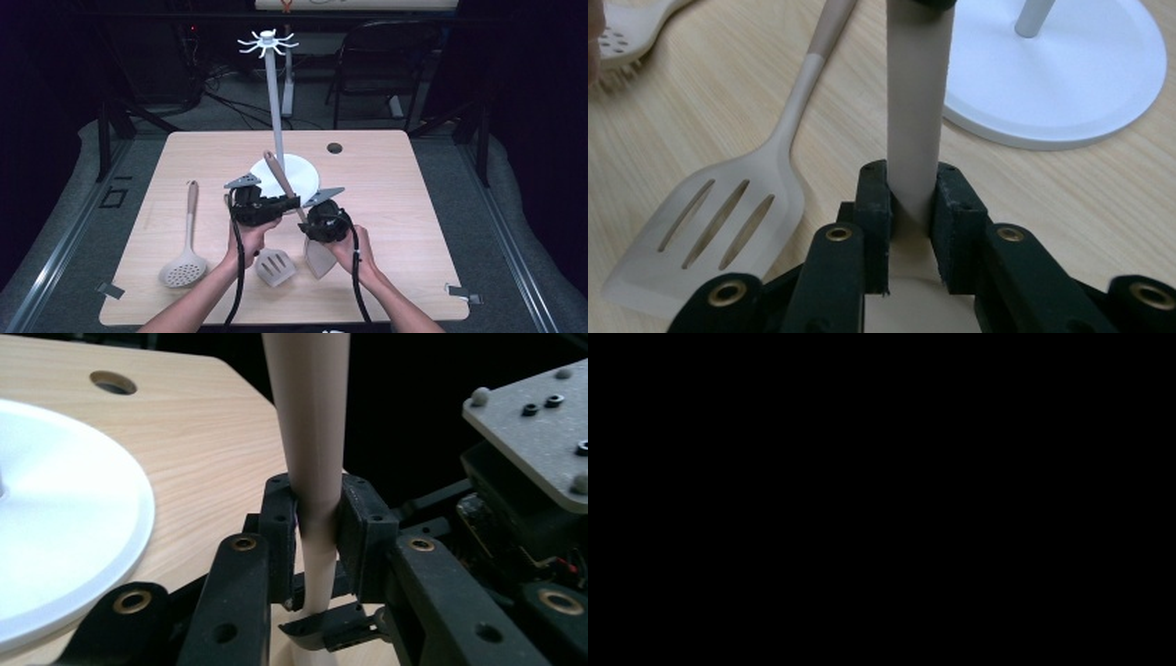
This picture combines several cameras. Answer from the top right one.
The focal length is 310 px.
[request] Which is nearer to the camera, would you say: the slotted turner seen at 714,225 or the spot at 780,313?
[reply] The spot at 780,313, it seems.
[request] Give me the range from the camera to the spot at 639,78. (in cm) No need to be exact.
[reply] The depth is 24 cm.
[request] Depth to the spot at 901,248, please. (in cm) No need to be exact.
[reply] 10 cm.
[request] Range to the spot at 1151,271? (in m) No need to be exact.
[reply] Roughly 0.18 m.
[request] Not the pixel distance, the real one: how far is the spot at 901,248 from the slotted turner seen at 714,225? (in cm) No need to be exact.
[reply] 12 cm or so.
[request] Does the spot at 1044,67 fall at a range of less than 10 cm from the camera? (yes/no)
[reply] no
